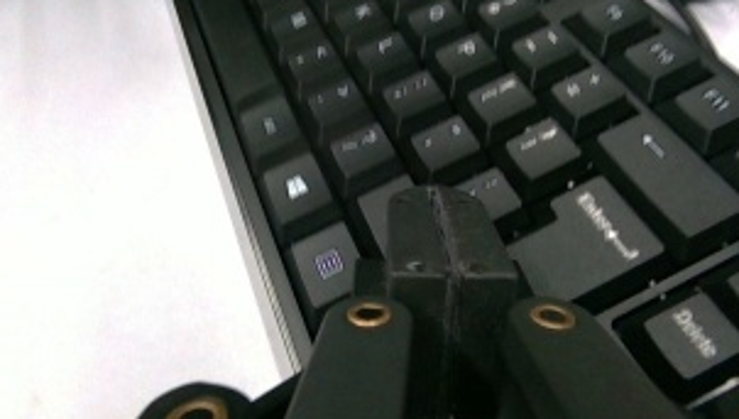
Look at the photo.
Tell me the distance from the camera to point (556,344). Give it in metres.
approx. 0.062 metres
Tell me the distance from the camera to point (223,295). Give it in metres.
approx. 0.143 metres
Tell me the distance from the camera to point (57,381). Give it in metres.
approx. 0.140 metres
Tell me the distance from the camera to point (103,47). Give it in metres.
approx. 0.212 metres
Tell me the distance from the camera to point (468,133). Give it in metres.
approx. 0.133 metres
